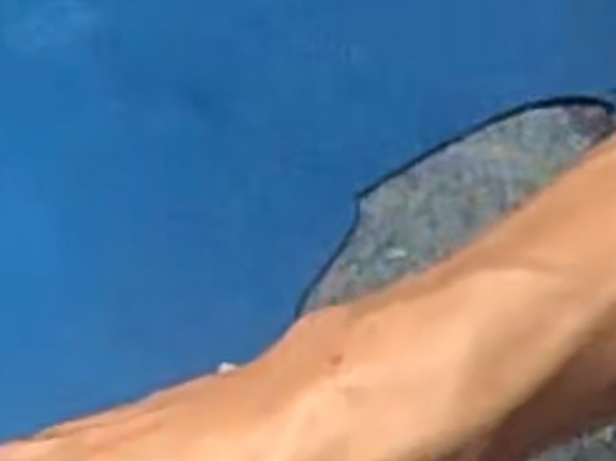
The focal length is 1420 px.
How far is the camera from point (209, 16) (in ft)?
1.695

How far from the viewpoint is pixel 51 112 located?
19.09 inches

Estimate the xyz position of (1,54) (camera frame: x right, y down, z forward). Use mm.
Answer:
(-108, -62, 493)

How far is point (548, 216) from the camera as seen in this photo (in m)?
0.327

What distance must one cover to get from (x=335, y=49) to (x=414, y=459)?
244mm

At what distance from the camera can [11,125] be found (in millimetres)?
479

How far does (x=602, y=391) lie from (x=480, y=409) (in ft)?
0.103

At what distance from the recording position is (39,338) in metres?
0.443

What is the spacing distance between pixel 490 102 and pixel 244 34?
0.297 ft

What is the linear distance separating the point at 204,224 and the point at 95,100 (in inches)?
2.42

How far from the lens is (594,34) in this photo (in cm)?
52.6

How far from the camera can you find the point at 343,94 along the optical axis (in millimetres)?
506

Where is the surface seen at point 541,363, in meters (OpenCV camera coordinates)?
(0.048, 0.028, 0.309)

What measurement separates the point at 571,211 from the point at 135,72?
0.218 m

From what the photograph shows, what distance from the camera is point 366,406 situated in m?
0.306

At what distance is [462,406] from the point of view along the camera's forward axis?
0.997ft

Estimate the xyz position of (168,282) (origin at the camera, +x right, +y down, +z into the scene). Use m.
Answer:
(-0.045, 0.017, 0.458)
